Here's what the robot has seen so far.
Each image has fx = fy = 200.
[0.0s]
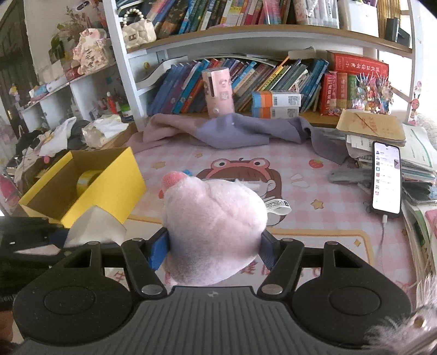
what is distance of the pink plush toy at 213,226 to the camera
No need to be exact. The estimated depth of the pink plush toy at 213,226 from the camera is 0.11 metres.
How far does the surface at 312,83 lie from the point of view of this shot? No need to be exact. The picture puts the surface at 312,83 at a depth of 0.52 metres.
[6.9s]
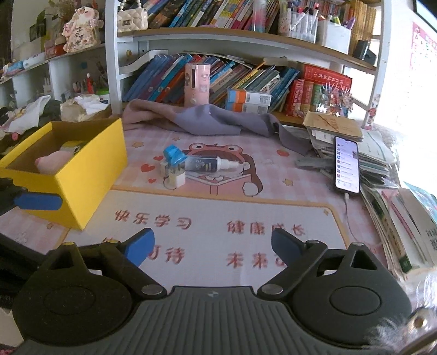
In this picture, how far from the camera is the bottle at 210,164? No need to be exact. The camera is separated from the bottle at 210,164 by 0.43 metres.
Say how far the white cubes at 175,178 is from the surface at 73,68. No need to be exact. The 3D distance between the white cubes at 175,178 and the surface at 73,68 comes to 0.94 metres.
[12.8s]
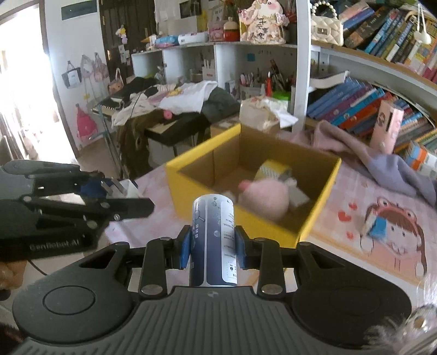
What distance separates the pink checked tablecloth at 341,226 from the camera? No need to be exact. The pink checked tablecloth at 341,226 is at a depth of 0.34 metres.
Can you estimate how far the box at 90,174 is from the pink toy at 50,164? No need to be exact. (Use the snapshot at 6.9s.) Measured point to point, the pink toy at 50,164 and the box at 90,174 are 0.08 metres apart.
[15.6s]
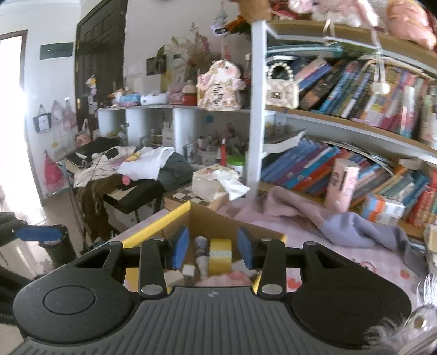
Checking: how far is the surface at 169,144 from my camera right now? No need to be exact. In this image, the depth of the surface at 169,144 is roughly 0.98 metres.
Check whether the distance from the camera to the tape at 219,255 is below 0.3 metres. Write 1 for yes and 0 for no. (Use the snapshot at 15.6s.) 0
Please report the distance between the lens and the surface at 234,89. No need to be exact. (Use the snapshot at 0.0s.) The distance between the lens and the surface at 234,89 is 0.60 metres.
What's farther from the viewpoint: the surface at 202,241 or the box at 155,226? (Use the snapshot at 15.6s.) Of the surface at 202,241 and the box at 155,226, the one sitting further away is the surface at 202,241.
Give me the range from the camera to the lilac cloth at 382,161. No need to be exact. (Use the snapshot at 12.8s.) The camera is separated from the lilac cloth at 382,161 by 0.39 metres.
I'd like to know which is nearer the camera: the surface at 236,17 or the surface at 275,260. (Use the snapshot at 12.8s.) Of the surface at 236,17 and the surface at 275,260, the camera is closer to the surface at 275,260.
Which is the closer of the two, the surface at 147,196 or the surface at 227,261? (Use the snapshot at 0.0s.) Checking the surface at 147,196 against the surface at 227,261, the one with less depth is the surface at 227,261.
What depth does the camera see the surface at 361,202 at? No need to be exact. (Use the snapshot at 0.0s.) The surface at 361,202 has a depth from the camera of 0.33 metres.
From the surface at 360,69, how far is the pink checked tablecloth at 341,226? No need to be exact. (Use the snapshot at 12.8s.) The surface at 360,69 and the pink checked tablecloth at 341,226 sit about 0.64 metres from each other.
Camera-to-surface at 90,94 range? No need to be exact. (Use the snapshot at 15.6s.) The camera sees the surface at 90,94 at a depth of 1.70 metres.
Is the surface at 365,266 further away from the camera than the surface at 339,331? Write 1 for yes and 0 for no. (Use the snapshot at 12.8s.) 1
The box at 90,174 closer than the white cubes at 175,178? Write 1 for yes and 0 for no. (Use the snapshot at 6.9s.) 1
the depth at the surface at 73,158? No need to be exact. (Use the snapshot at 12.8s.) The distance between the camera and the surface at 73,158 comes out to 2.12 metres.
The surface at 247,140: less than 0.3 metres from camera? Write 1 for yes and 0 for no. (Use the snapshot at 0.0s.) 0
